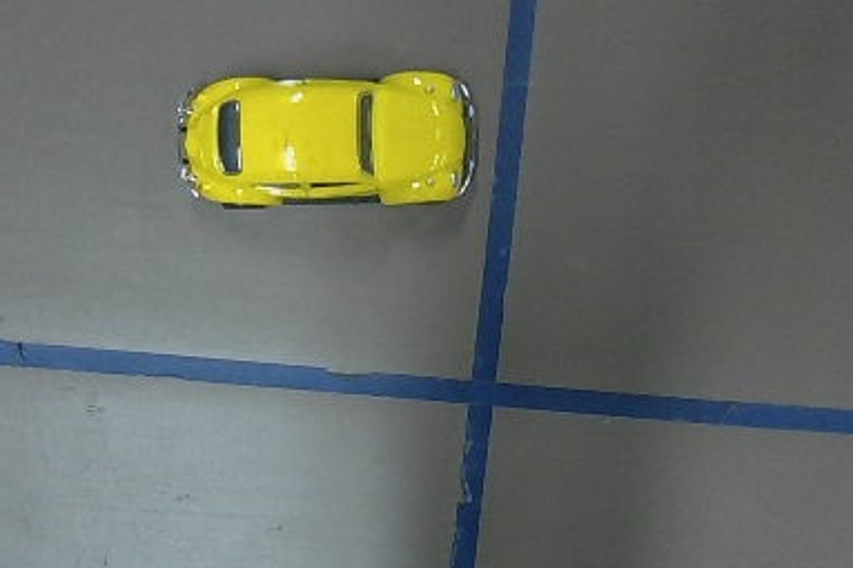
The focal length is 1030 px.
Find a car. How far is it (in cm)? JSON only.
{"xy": [268, 141], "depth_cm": 37.4}
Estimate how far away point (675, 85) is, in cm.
40.0
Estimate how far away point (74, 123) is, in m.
0.408
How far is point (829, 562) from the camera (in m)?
0.435
